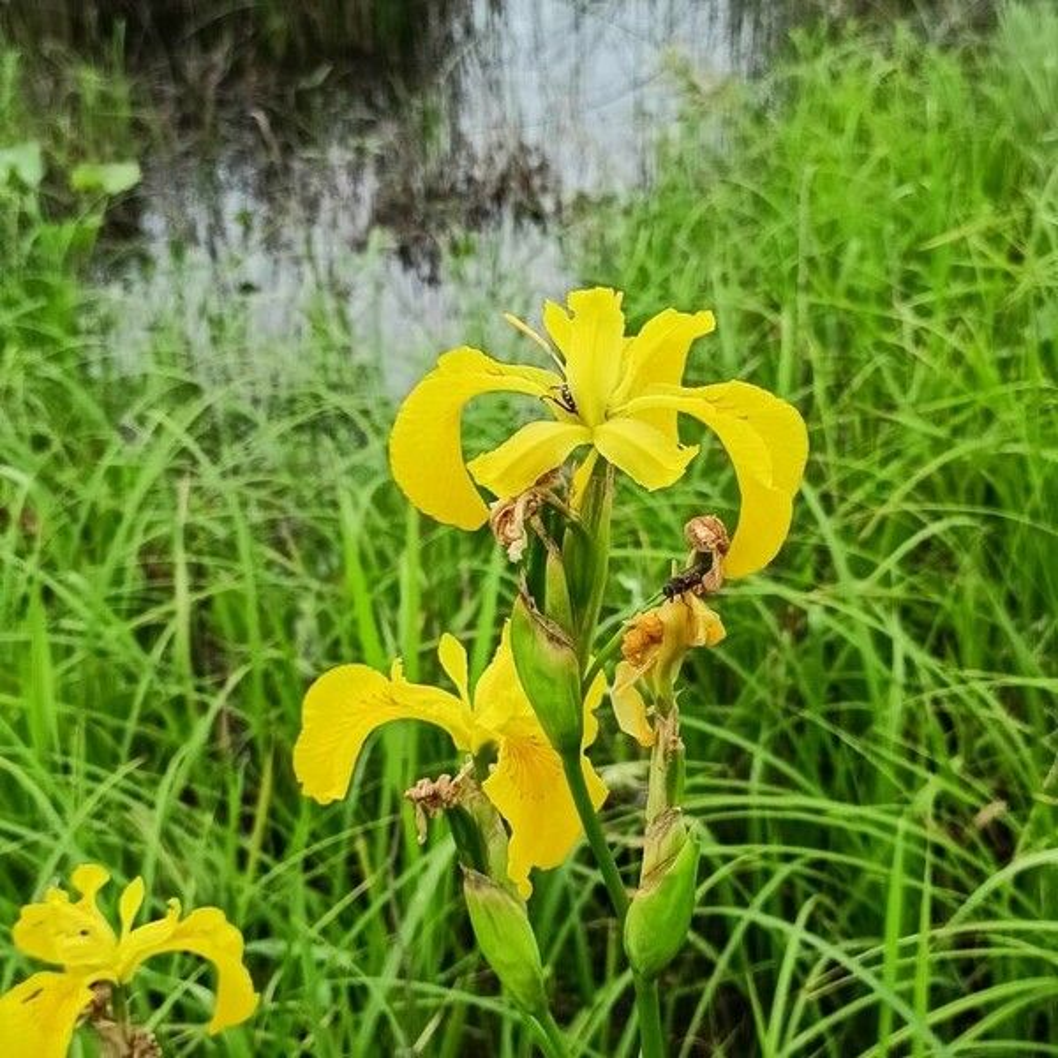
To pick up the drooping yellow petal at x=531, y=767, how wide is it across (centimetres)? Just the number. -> 2.5
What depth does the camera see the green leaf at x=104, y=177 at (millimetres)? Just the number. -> 1960
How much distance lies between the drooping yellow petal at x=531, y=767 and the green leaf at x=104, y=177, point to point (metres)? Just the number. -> 1.528
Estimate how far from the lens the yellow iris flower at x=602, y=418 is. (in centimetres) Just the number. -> 49.5
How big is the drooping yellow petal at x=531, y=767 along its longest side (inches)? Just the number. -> 2.5
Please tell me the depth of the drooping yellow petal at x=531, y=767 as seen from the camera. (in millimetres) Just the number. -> 523
